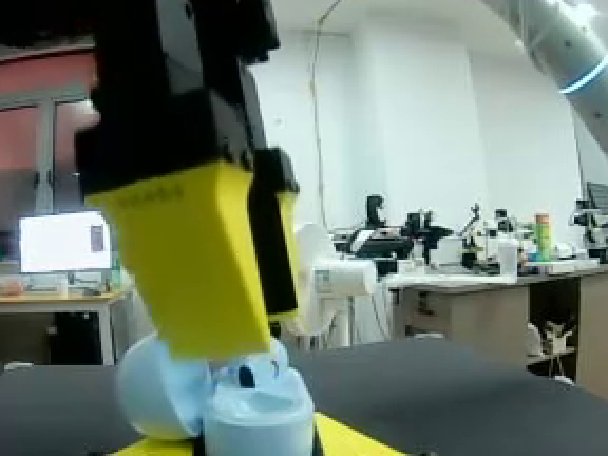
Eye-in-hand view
What depth would a depth sensor at the camera report for point 144,389? Tell me briefly.
Depth: 0.08m.
What depth would a depth sensor at the camera report for point 414,446? Tell me briefly.
Depth: 0.31m.
What depth would a depth sensor at the camera report for point 30,77? Tell me briefly.
Depth: 2.61m.
